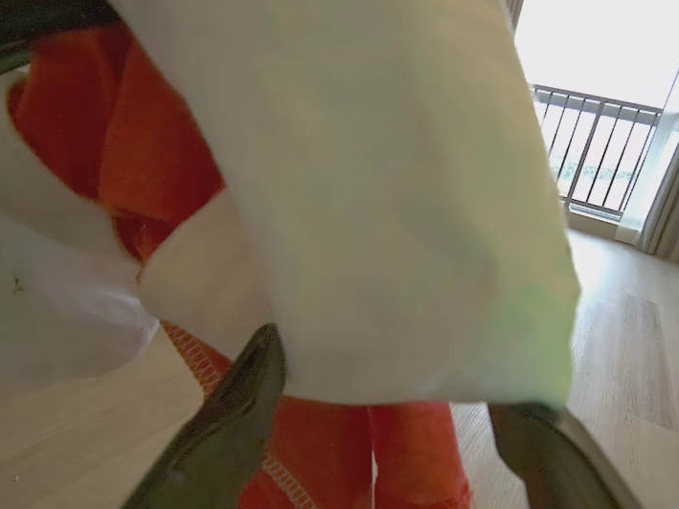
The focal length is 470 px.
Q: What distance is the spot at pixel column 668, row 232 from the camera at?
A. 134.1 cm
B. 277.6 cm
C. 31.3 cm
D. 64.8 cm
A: B.
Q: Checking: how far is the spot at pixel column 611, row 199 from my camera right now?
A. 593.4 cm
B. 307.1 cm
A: B.
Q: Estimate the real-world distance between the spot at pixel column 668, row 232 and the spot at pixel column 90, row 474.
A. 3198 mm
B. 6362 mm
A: A.
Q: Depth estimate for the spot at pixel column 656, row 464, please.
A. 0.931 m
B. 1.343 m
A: A.
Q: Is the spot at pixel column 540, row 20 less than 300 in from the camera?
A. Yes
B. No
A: A.
